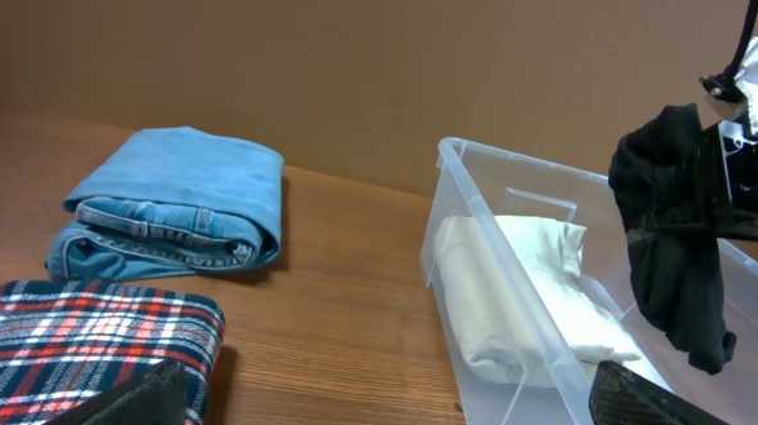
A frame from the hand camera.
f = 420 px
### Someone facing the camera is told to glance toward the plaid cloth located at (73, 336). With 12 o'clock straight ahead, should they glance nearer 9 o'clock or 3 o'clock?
3 o'clock

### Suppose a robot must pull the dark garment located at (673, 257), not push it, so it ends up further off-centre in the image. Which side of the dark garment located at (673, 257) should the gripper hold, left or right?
Right

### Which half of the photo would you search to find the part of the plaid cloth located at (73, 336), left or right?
Left

